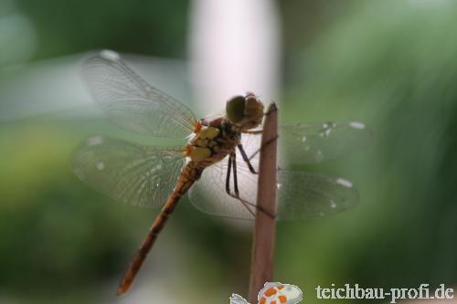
I'd like the distance from the camera to the dragonfly at (x=204, y=154). (in cm)
It's roughly 14.4 centimeters from the lens.

